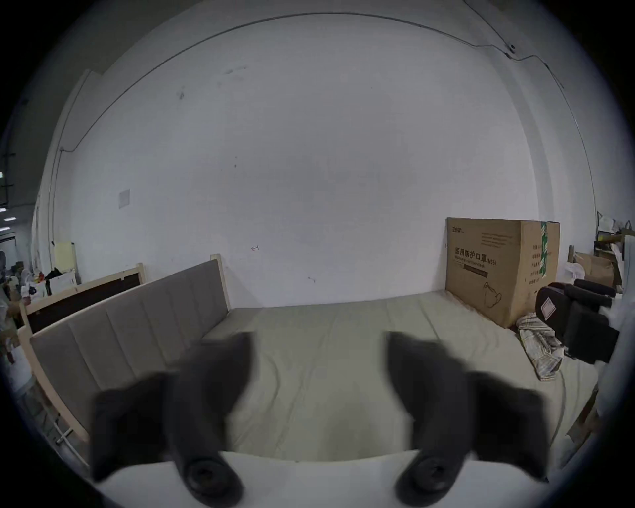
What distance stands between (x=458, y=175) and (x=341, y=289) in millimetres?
1139

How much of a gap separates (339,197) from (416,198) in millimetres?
490

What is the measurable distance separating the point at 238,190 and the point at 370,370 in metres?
1.157

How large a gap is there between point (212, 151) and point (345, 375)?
1439 millimetres

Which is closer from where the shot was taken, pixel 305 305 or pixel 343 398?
pixel 343 398

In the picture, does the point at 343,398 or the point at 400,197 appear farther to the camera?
the point at 400,197

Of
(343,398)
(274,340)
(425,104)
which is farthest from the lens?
(425,104)

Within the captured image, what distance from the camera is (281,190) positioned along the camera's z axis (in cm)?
105.7

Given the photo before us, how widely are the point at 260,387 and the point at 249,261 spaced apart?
78.6cm

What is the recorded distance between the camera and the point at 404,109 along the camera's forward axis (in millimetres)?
930

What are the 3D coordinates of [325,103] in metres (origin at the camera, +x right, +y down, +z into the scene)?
(0.053, -0.977, 0.952)

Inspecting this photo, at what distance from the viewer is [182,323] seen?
2.201ft

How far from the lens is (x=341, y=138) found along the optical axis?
0.994 m

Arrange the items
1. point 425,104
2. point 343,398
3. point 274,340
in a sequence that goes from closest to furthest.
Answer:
point 343,398
point 274,340
point 425,104

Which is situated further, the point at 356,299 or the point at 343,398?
the point at 356,299

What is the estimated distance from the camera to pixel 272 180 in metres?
1.048

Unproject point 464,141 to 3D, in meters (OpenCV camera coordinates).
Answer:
(1.079, -0.838, 0.932)

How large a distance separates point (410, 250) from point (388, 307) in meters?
0.387

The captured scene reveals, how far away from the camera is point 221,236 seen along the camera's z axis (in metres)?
1.108

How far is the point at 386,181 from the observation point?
3.377 ft

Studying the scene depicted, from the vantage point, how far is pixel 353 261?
111.5 cm

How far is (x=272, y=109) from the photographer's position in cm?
96.6

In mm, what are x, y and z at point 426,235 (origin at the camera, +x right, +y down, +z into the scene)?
(697, -122, 1075)
